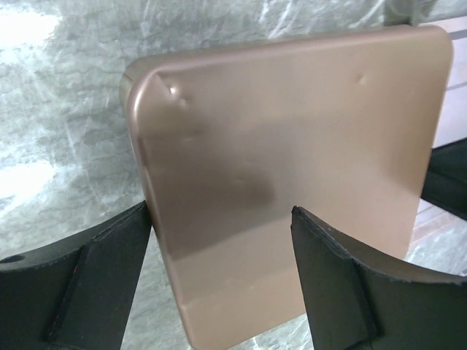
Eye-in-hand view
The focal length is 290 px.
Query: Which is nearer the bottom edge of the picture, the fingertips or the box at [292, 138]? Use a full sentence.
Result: The fingertips are nearer the bottom of the picture than the box at [292, 138].
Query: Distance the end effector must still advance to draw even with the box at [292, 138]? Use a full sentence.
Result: The forward offset of the box at [292, 138] from the gripper's fingertips along the gripper's pointing direction is 0.02 meters.
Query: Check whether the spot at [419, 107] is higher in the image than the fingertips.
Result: Yes.
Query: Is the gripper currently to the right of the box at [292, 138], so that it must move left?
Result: no
